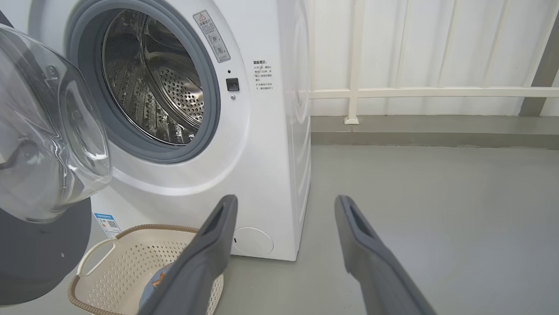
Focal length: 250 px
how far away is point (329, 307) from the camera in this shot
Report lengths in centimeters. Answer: approximately 53.0 cm
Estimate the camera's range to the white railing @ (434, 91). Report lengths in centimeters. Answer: approximately 114.2 cm
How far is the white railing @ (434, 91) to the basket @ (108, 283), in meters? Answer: approximately 1.392 m
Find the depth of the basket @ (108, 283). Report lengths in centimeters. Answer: approximately 55.5 cm
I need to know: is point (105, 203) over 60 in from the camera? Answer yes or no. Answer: no
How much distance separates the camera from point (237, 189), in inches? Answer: approximately 21.0 in
